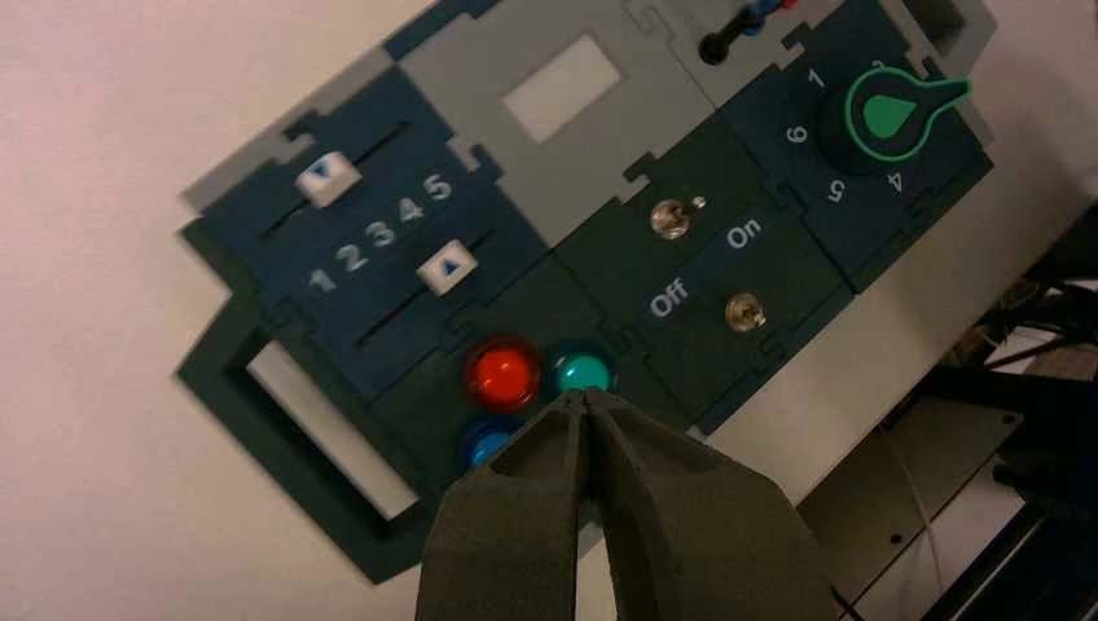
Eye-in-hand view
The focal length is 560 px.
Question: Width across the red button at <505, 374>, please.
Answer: 2.9 cm

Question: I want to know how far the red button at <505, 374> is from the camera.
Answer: 22.6 cm

